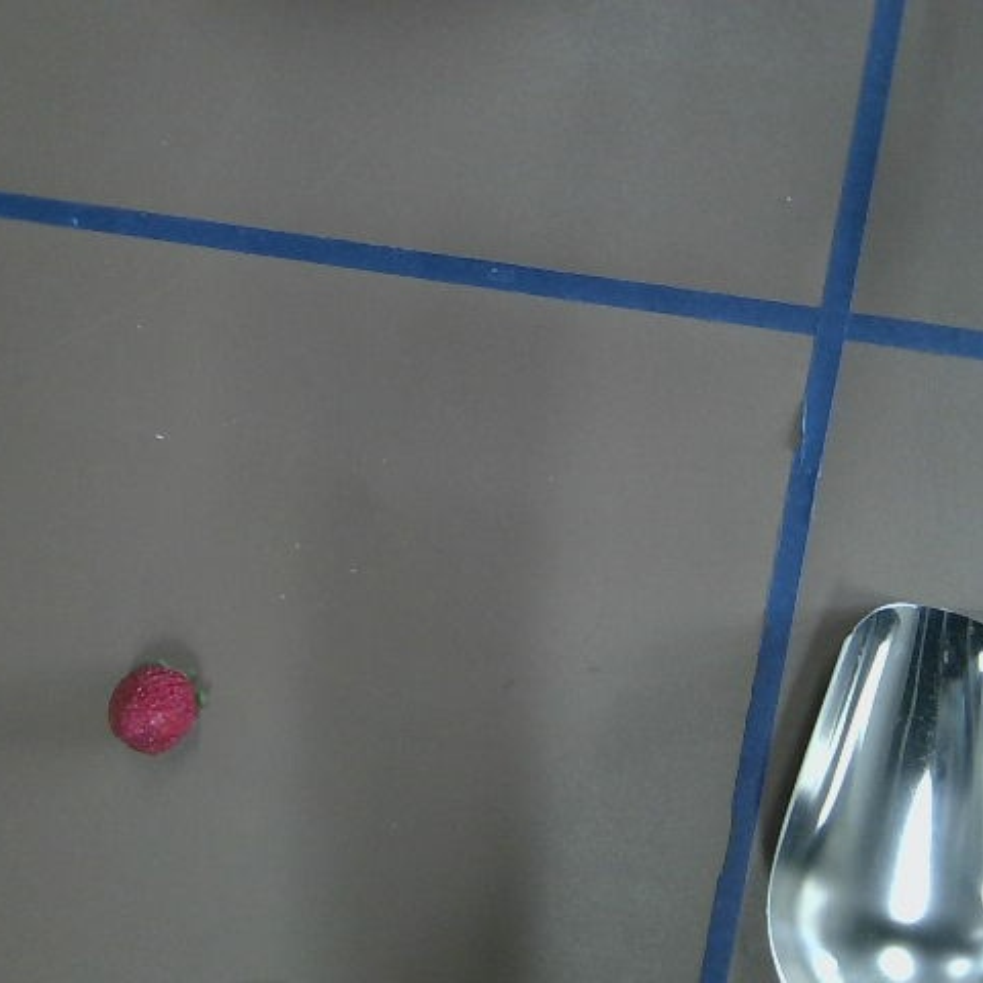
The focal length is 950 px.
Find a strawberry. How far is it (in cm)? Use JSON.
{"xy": [154, 707], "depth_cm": 34.4}
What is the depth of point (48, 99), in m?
0.365
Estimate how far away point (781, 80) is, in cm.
33.6
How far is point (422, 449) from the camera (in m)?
0.354
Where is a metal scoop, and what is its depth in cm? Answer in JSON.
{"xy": [922, 869], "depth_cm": 32.1}
